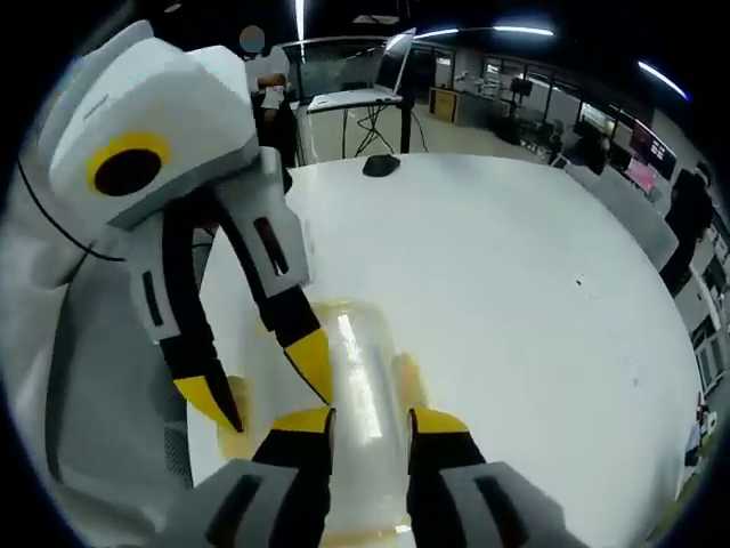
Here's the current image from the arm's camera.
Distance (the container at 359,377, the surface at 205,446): 18.6 cm
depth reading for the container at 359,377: 22.4 cm
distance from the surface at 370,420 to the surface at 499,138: 475.1 cm
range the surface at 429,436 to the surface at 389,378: 14.3 cm
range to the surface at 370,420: 19.7 cm
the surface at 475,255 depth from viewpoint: 32.3 cm
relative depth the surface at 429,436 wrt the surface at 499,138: -308.3 cm
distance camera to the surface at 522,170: 55.8 cm
